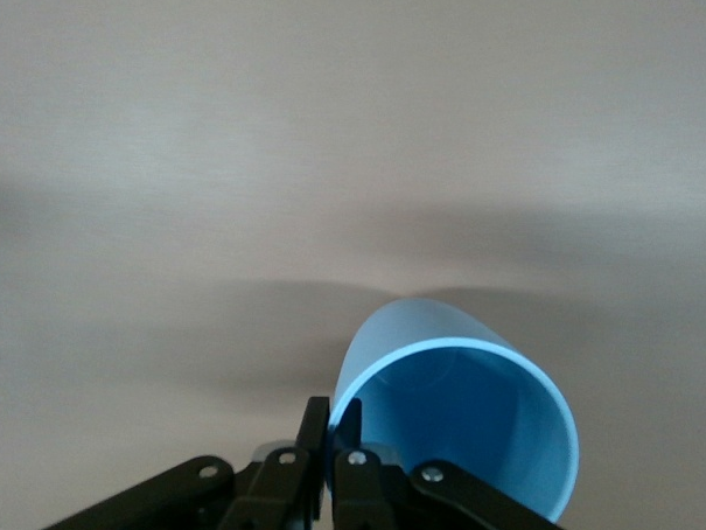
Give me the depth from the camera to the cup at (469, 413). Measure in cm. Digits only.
20.5
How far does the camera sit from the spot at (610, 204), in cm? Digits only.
24.8
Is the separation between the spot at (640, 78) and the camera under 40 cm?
yep
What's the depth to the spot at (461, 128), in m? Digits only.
0.242
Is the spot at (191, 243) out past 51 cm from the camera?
nope
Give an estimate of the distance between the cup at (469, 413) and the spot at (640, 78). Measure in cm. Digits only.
19.8
